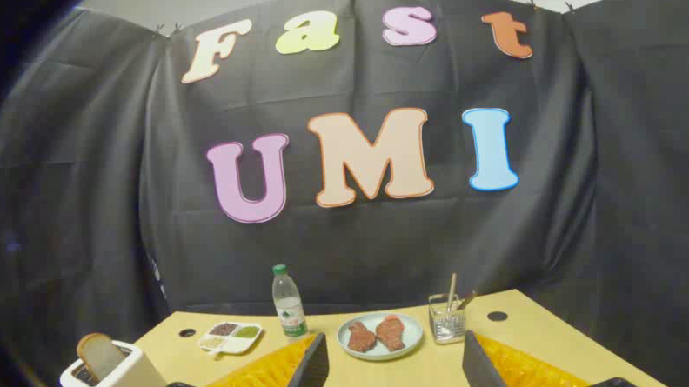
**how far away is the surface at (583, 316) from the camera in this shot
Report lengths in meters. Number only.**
0.759

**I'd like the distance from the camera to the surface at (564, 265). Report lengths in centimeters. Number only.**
82.5

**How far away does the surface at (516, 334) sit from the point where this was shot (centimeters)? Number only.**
53.1

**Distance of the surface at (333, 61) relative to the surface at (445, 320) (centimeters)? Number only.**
101.2

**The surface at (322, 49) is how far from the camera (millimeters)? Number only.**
947

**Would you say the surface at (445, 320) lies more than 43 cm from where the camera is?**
Yep

